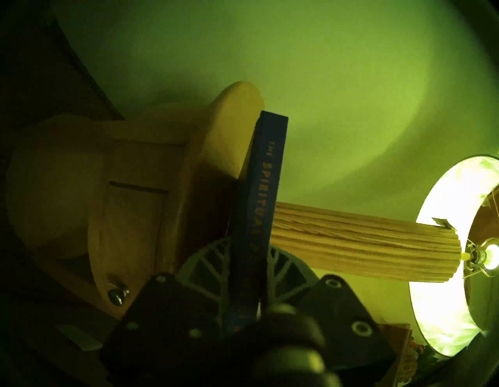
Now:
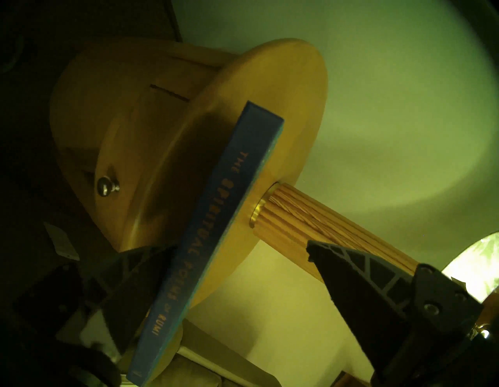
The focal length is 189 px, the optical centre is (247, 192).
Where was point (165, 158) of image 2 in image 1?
[172, 265]
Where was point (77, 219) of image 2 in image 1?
[77, 306]
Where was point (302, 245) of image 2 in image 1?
[297, 249]
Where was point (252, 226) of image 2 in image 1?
hidden
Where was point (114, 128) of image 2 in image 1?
[94, 235]
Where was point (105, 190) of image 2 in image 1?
[119, 299]
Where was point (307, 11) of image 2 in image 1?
[218, 28]
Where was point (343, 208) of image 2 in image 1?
[313, 187]
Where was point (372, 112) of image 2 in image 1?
[307, 102]
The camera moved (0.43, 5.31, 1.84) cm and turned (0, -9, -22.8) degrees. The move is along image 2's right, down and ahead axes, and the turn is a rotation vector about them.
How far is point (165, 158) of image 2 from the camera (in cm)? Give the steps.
In image 1: (172, 265)
Lens distortion: small
With the camera's turn undone = (172, 265) rotated by (0, 9, 22.8) degrees = (183, 234)
Disparity in y = 234 − 158 = 76 px
Pixels from centre = 234 − 192 = 42 px
Depth = (focal length × move down − pixels from centre × move ahead) / disparity = (189 × 5.31 − 42 × 1.84) / 76 = (1003.59 − 77.28) / 76 = 926.31 / 76 = 12.2 cm
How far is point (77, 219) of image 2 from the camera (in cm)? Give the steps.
In image 1: (77, 306)
Lens distortion: too large to triangulate
Depth ≈ 57.1 cm
